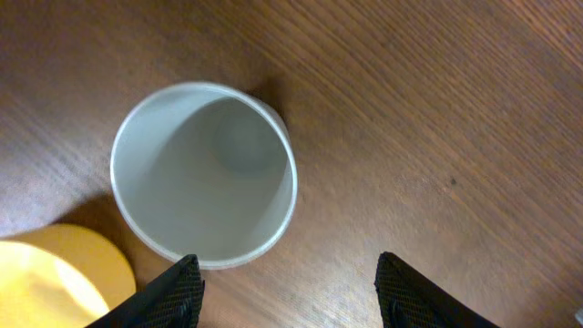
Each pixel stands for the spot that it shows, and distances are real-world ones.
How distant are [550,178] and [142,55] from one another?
0.908 ft

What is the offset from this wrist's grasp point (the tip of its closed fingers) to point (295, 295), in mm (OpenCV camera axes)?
(3, 68, 135)

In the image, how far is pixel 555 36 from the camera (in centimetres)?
16.9

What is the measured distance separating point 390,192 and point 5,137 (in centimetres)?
27.8

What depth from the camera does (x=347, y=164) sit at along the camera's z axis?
0.651ft

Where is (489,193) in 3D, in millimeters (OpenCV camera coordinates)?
(132, 19, 197)

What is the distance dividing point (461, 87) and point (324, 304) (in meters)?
0.182

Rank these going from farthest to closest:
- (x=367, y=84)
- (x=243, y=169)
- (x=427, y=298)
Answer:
1. (x=243, y=169)
2. (x=367, y=84)
3. (x=427, y=298)

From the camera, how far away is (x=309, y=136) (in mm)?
195

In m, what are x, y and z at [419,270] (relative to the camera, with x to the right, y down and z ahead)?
(0.093, 0.077, 0.216)

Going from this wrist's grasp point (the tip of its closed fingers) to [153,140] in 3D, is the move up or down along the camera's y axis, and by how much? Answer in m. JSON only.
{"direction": "up", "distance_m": 0.046}

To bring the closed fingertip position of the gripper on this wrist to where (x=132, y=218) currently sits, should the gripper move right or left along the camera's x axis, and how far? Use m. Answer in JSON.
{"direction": "left", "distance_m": 0.069}

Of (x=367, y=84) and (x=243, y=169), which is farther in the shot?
(x=243, y=169)

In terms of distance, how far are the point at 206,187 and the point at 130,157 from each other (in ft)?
0.178

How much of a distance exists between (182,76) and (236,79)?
36mm

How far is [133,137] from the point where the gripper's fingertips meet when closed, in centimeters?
8.7

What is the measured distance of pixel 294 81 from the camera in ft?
0.612

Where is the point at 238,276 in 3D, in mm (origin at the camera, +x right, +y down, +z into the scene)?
(-42, 86, 229)

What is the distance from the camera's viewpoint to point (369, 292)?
0.735 feet

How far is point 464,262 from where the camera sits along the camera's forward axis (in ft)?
0.694

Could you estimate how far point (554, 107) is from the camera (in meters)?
0.179

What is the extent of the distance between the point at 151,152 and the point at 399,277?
4.94 inches

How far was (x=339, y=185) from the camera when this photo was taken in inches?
7.99

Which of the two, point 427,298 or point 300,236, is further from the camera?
point 300,236

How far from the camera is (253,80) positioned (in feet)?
0.618

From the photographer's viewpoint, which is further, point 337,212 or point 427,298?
point 337,212

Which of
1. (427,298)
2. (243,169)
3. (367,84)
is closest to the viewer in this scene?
(427,298)
